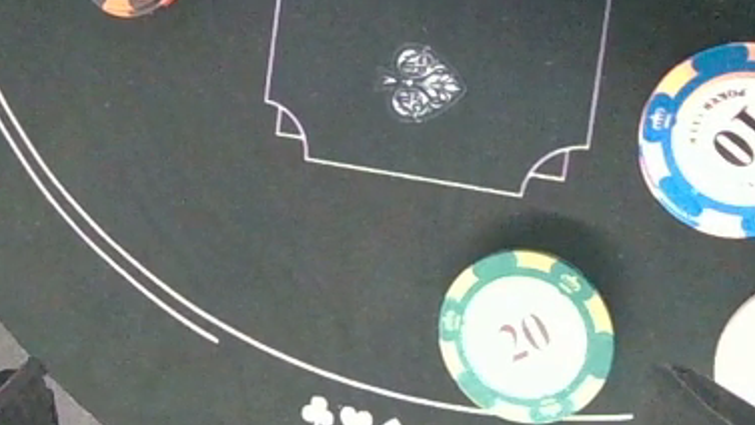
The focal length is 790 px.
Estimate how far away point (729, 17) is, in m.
0.17
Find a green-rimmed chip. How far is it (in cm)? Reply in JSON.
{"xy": [523, 323], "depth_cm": 18.0}
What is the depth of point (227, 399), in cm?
22.6
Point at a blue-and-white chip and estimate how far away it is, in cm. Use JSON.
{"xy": [745, 137], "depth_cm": 16.2}
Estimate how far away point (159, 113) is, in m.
0.23
